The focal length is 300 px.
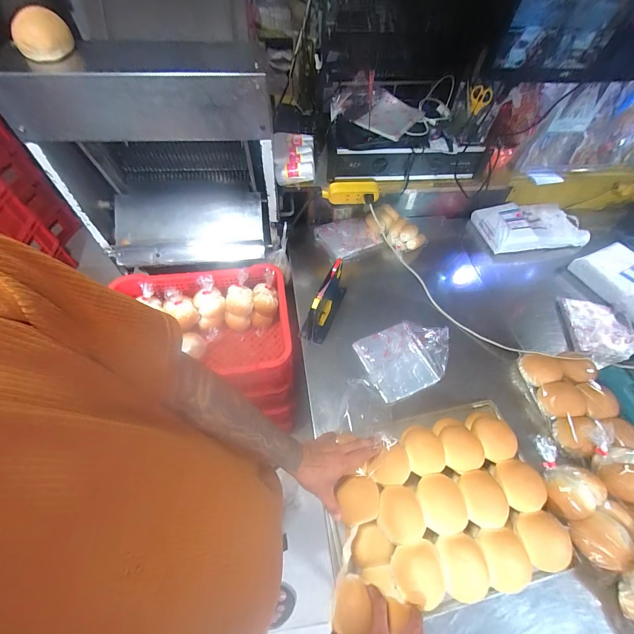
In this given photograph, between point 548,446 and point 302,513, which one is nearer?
point 548,446

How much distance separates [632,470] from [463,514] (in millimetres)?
344

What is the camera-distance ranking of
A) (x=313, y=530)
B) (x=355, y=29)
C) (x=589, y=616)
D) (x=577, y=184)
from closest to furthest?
(x=589, y=616)
(x=355, y=29)
(x=577, y=184)
(x=313, y=530)

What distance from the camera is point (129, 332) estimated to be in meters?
0.321

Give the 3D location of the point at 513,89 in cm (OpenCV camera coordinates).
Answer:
(48.3, -55.8, 74.7)

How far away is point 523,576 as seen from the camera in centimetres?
51.3

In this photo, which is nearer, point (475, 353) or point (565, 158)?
point (475, 353)

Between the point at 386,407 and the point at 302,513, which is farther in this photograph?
the point at 302,513

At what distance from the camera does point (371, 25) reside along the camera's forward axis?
710mm

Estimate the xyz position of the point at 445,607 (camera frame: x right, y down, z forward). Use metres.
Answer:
(0.227, 0.513, 0.537)

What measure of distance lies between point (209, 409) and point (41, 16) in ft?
2.811

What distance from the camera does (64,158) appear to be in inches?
34.22

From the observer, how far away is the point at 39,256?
0.243m

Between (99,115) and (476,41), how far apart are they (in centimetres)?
104.3

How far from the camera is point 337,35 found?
0.736m

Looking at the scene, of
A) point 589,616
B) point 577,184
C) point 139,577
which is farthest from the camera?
point 577,184

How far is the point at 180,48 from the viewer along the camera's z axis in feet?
2.538

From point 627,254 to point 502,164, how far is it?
1.639 ft

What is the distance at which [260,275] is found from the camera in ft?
3.212

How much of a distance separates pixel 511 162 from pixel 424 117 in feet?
1.214

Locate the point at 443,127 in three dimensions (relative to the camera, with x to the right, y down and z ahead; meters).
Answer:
(0.353, -0.527, 0.848)

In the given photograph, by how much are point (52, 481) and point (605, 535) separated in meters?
0.835

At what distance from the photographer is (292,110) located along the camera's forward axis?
1.053 m
